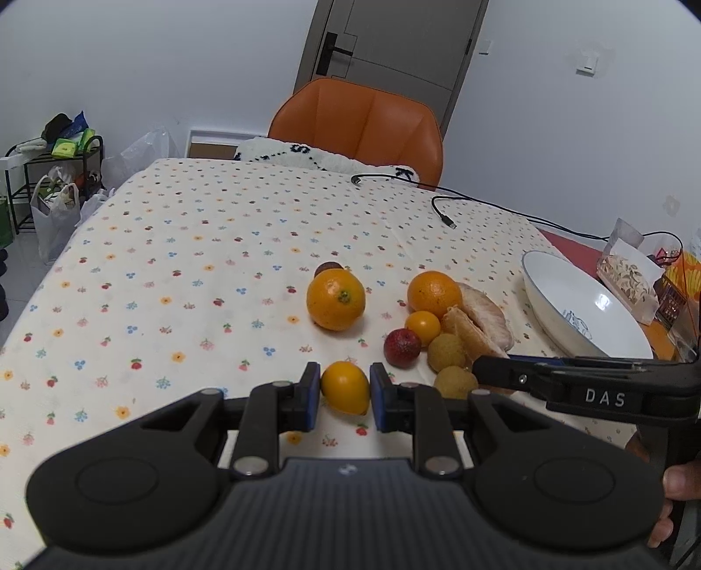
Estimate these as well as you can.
### Estimate depth: point x=394, y=284. Report lengths in cm.
28.4cm

### Estimate depth: point x=405, y=69. Report lengths in cm.
141.5cm

### Estimate depth: point x=443, y=319. Report lengths in cm.
22.5cm

